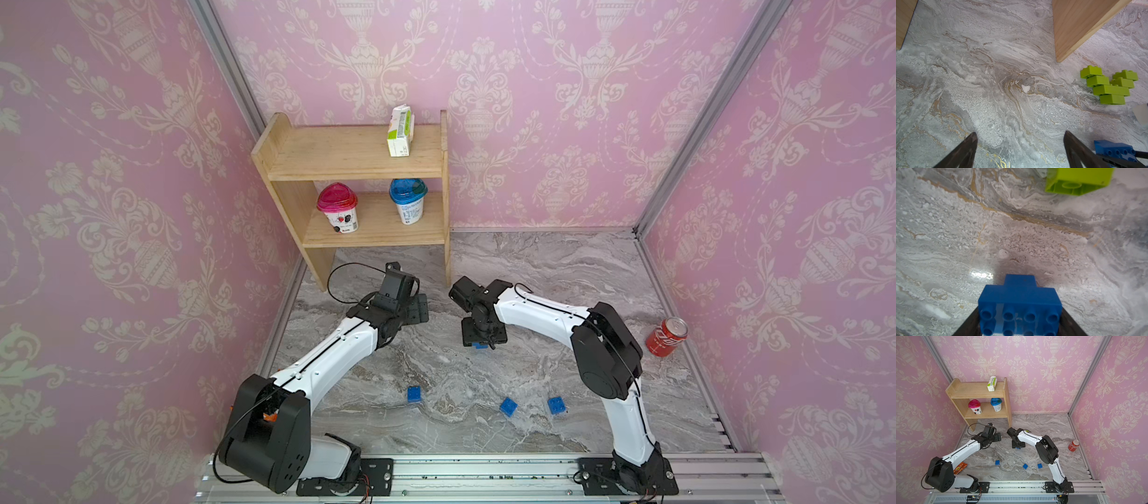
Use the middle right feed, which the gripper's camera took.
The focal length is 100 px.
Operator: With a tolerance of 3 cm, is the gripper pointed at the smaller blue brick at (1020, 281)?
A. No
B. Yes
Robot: B
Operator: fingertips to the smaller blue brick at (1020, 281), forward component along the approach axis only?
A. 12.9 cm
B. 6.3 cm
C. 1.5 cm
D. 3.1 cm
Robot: C
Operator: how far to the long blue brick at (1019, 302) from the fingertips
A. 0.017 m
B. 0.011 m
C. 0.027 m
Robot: C
